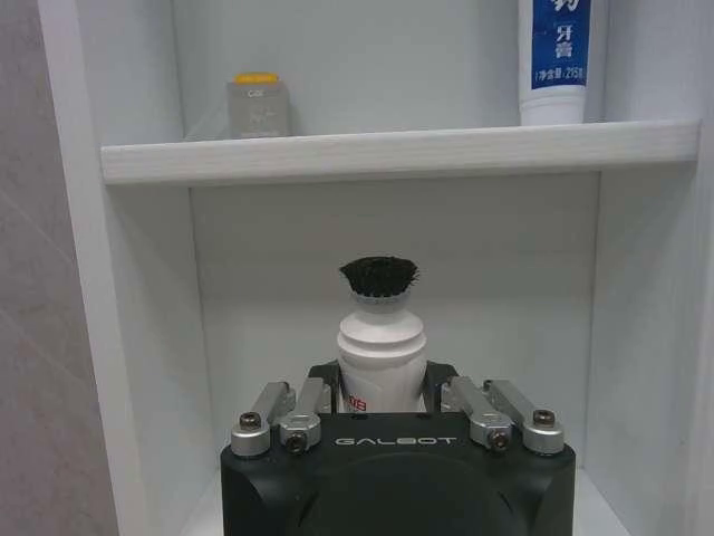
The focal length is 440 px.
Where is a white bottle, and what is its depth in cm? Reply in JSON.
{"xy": [553, 27], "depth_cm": 22.3}
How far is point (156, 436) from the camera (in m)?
0.225
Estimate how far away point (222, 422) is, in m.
0.308
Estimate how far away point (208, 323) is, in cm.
29.8
